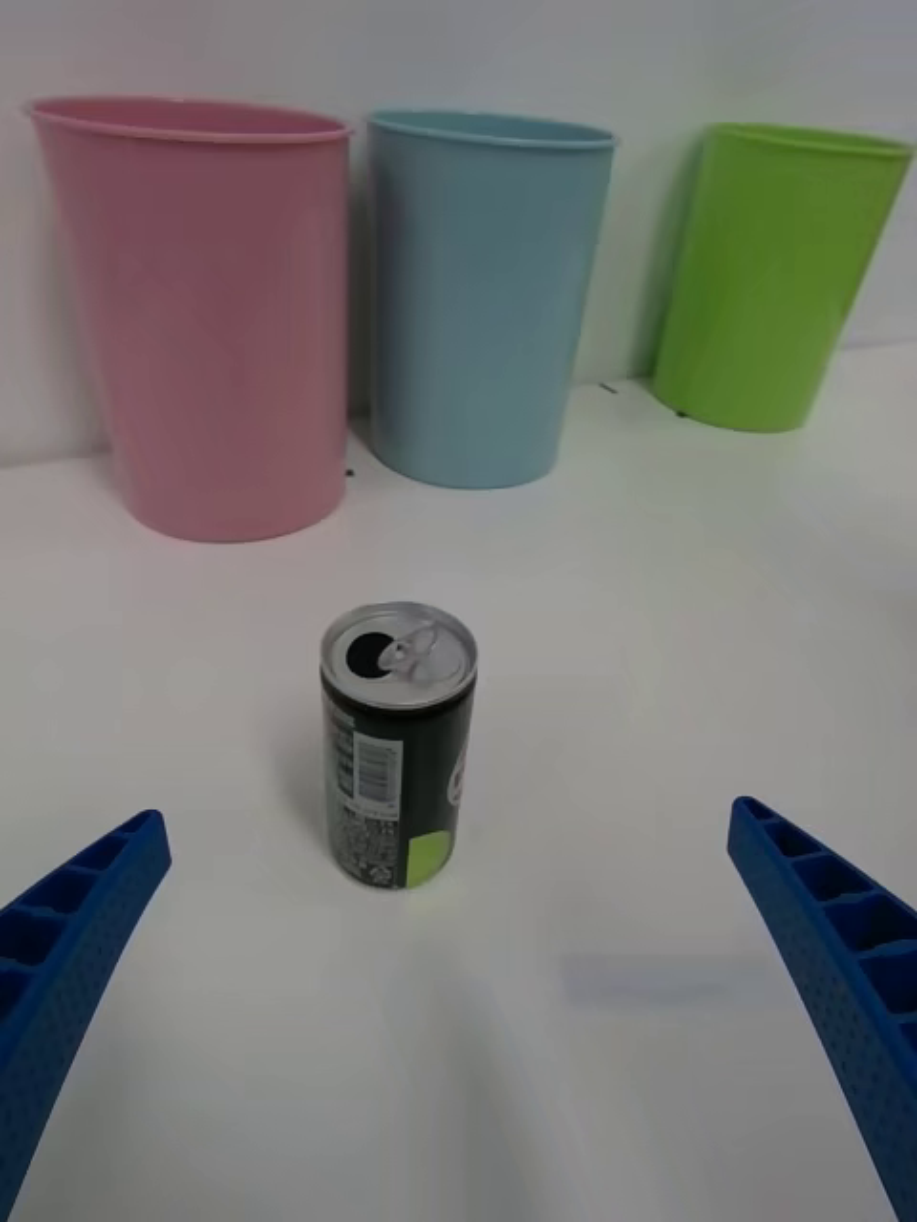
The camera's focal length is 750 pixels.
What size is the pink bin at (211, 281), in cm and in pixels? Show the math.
Real size ~ 26.6 cm
Opposite edges: (183, 537), (190, 101)
Apparent size = sqrt((190 - 183)**2 + (537 - 101)**2) = 436 px
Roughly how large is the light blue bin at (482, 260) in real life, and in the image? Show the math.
Real size ~ 26.8 cm
Opposite edges: (469, 487), (493, 116)
Apparent size = sqrt((493 - 469)**2 + (487 - 116)**2) = 372 px
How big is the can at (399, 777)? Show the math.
Real size ~ 11.2 cm
Opposite edges: (399, 602), (399, 888)
Apparent size = 888 - 602 = 286 px
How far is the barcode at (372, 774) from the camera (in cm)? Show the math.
Real size ~ 1.6 cm
Opposite edges: (354, 774), (400, 774)
Apparent size = 400 - 354 = 46 px
Depth = focal length * real size / apparent size = 750 * 1.6 / 46 = 26.1 cm
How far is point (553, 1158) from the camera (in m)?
0.225
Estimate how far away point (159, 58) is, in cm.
44.9
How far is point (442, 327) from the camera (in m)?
0.483
